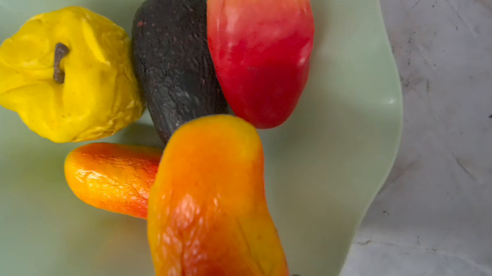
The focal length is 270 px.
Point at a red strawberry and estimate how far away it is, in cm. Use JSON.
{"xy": [259, 37], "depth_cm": 11.0}
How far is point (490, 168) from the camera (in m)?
0.164
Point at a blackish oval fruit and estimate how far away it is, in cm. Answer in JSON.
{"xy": [175, 58], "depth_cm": 13.4}
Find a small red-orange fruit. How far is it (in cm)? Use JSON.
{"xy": [111, 178], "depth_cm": 14.3}
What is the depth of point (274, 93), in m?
0.128
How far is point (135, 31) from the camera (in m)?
0.136
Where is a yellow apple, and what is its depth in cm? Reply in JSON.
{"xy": [65, 75], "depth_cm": 12.3}
